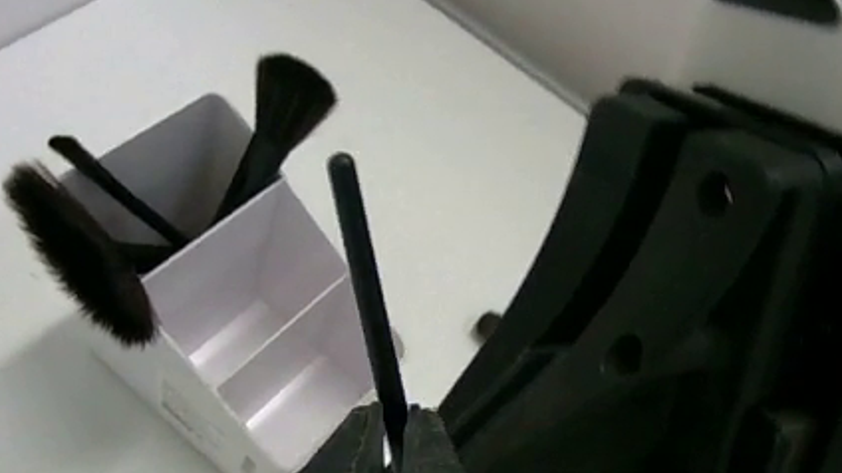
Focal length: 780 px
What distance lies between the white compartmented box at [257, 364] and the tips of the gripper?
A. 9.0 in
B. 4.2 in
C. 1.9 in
A
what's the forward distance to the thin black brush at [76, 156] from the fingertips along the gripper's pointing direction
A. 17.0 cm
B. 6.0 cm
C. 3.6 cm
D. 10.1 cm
A
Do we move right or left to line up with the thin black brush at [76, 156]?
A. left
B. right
A
